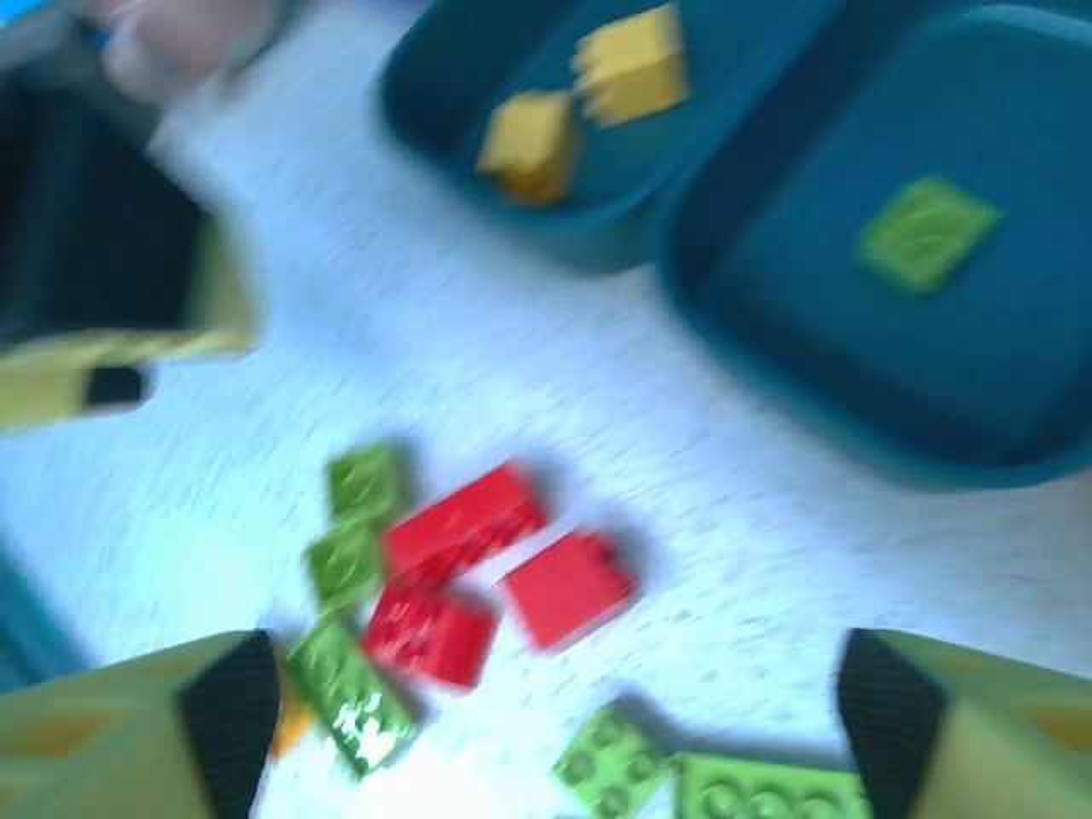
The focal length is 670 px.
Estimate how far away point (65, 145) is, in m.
0.134
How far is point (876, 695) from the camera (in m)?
0.083
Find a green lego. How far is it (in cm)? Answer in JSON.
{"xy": [354, 703], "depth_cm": 27.4}
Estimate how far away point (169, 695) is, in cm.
7.0
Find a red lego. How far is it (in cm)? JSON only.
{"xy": [570, 587], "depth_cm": 24.8}
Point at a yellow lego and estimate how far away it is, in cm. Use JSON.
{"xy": [533, 140], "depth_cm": 31.8}
